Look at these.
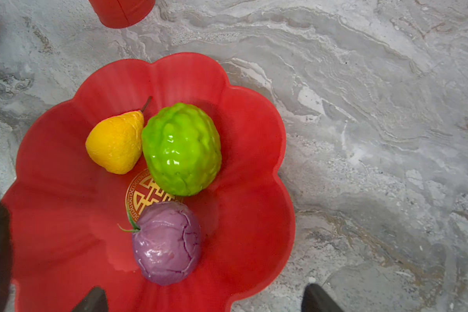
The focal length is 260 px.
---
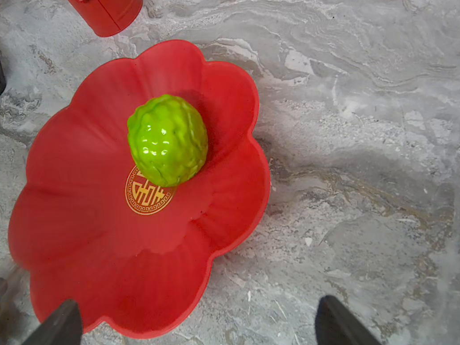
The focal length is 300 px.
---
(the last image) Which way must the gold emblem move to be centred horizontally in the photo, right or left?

right

